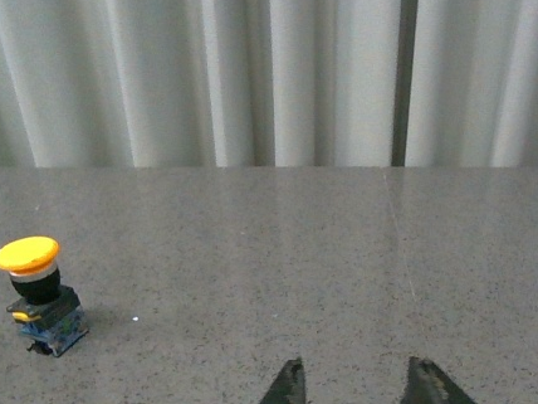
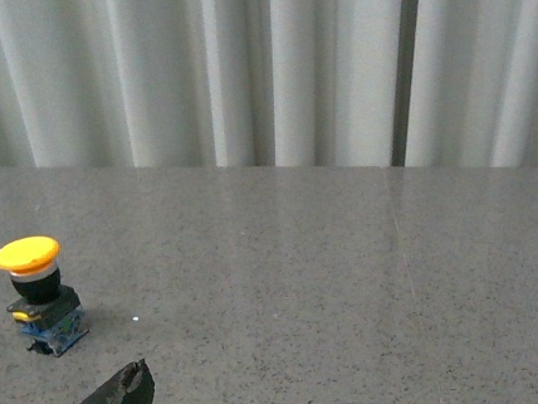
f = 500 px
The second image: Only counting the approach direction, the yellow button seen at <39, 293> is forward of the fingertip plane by 19.5cm.
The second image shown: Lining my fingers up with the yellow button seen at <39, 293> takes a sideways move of 17.8cm left.
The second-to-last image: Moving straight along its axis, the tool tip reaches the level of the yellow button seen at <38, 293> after 19.4cm.
